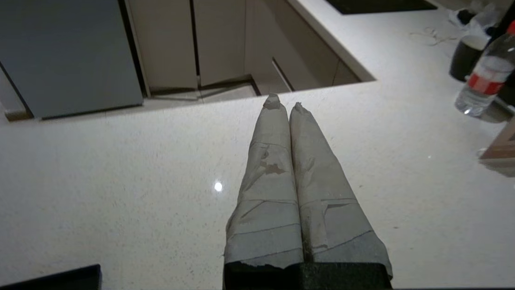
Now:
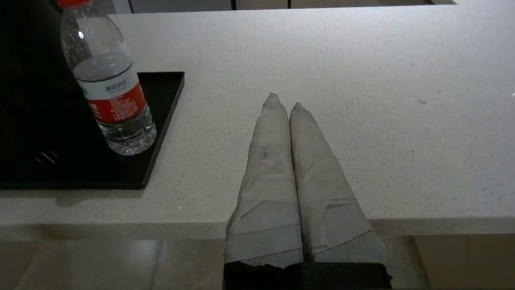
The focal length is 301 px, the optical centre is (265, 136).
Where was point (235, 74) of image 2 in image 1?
[163, 244]
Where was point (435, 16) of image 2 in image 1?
[362, 103]
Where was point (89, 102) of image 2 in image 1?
out of view
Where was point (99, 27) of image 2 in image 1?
out of view
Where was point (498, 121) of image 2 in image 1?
[455, 266]
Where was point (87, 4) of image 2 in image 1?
out of view
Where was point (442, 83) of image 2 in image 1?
[393, 215]
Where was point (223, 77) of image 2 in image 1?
[149, 256]
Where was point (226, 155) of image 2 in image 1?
out of view
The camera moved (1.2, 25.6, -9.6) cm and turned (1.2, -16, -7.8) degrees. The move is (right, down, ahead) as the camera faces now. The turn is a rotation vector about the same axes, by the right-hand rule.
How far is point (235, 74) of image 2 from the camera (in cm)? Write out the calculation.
Same point in image 1: (163, 244)
Lens distortion: small
With the camera's turn undone = (163, 244) rotated by (-1.2, 16, 7.8) degrees = (237, 236)
Shift in y = 236 - 74 = 162 px
Pixels from centre = 236 - 136 = 100 px
Depth = (focal length * move down - pixels from centre * move ahead) / shift = (301 * 25.6 - 100 * (-9.6)) / 162 = (7705.6 - (-960)) / 162 = 8665.6 / 162 = 53.5 cm
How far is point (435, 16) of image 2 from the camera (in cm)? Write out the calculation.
Same point in image 1: (362, 103)
Lens distortion: small
With the camera's turn undone = (362, 103) rotated by (-1.2, 16, 7.8) degrees = (470, 127)
Shift in y = 127 - 16 = 111 px
Pixels from centre = 127 - 136 = -9 px
Depth = (focal length * move down - pixels from centre * move ahead) / shift = (301 * 25.6 - (-9) * (-9.6)) / 111 = (7705.6 - 86.4) / 111 = 7619.2 / 111 = 68.6 cm
